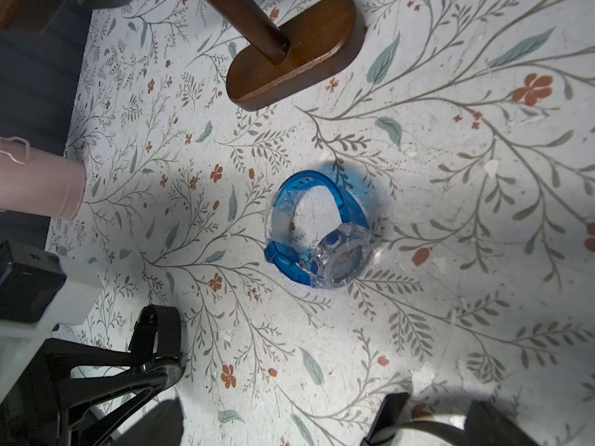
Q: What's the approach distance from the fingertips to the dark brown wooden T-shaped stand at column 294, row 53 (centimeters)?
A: 19.0 cm forward.
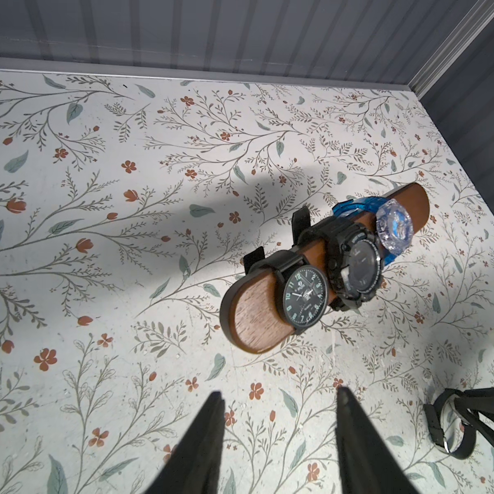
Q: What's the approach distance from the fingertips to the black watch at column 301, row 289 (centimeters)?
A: 8.8 cm forward.
